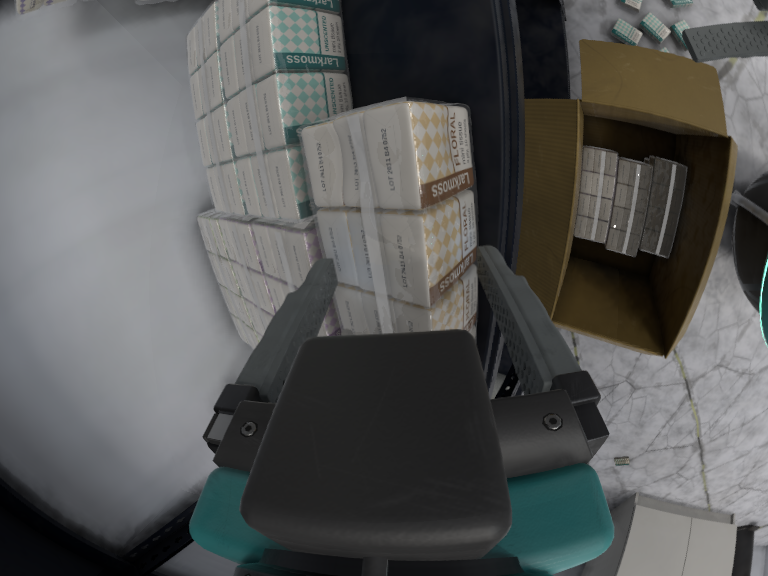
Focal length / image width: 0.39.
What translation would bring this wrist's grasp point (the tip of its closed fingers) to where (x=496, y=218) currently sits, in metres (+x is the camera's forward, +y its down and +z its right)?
(0.009, -0.031, 0.059)

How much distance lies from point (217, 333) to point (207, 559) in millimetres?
633

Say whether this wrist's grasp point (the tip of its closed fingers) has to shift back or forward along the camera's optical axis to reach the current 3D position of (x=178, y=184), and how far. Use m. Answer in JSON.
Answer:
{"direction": "forward", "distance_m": 0.142}

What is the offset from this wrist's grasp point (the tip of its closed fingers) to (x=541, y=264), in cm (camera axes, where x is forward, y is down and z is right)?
(33.0, -3.0, 27.8)

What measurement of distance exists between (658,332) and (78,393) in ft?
3.25

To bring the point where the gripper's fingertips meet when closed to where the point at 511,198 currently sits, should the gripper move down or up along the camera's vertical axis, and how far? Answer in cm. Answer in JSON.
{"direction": "up", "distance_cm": 5.0}

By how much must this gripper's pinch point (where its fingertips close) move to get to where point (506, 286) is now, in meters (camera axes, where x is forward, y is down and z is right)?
(-0.049, 0.013, 0.040)

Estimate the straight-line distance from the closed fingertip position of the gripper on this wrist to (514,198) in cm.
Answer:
9.8

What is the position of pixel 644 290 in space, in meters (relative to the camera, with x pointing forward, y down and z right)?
(0.547, 0.006, 0.651)

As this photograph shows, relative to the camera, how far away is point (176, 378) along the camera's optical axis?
36.4 cm

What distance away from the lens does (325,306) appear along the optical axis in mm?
149

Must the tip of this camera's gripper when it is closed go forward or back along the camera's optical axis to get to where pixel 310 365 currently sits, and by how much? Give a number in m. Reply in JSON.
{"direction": "back", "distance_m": 0.122}

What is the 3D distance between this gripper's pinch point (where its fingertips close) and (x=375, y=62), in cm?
14.7

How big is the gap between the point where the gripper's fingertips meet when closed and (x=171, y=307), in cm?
35.7

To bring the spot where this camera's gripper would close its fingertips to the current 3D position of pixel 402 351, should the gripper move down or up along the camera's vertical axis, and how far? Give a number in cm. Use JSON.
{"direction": "down", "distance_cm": 2.3}

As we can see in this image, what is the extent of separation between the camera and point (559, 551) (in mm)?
28

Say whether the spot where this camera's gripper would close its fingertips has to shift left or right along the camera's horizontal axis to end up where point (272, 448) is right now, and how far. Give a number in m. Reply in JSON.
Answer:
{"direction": "left", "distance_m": 0.026}

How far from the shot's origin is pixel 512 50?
13.8cm

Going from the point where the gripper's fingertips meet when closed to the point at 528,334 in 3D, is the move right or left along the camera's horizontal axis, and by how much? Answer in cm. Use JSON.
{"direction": "right", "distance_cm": 3.6}

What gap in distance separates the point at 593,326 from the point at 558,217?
228mm
